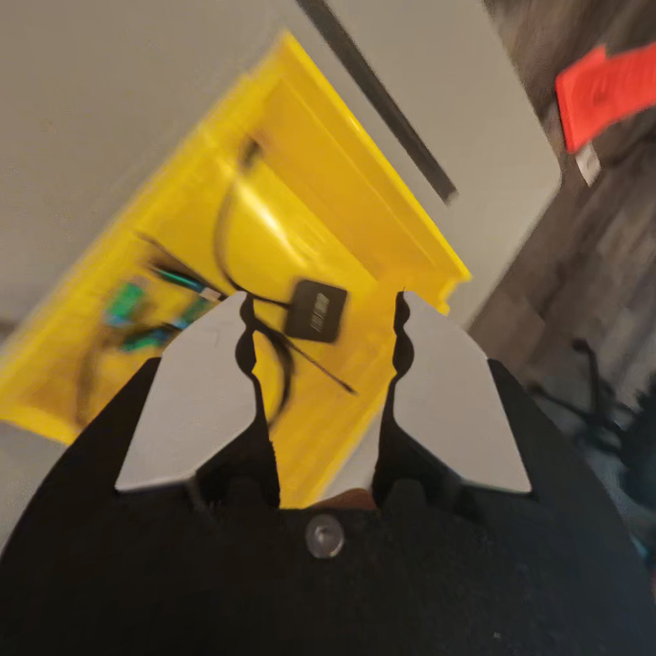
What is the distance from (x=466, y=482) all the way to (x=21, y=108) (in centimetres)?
33.0

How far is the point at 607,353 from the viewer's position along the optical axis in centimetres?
186.8

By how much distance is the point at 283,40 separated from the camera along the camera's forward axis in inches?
6.84

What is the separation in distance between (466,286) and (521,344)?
1.354 meters

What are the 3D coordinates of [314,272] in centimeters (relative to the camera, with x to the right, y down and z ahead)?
(-1.4, -5.8, 32.3)

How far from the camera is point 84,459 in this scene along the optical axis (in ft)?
0.211

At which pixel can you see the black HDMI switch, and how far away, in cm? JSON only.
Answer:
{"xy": [315, 309], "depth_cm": 31.5}

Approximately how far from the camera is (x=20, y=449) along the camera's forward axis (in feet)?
0.833

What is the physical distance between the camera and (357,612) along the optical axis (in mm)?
43

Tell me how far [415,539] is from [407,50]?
412 millimetres

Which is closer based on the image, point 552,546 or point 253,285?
point 552,546

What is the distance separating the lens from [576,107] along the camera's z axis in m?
1.292

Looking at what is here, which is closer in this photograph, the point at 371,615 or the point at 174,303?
the point at 371,615

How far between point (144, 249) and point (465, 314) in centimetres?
37.5

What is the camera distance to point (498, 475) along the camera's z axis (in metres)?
0.063

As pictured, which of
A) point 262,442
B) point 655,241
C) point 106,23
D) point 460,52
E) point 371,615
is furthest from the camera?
point 655,241

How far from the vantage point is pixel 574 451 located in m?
0.068

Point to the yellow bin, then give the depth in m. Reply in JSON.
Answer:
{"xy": [358, 169], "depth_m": 0.233}

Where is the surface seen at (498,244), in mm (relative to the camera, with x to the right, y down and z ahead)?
(229, -115, 422)
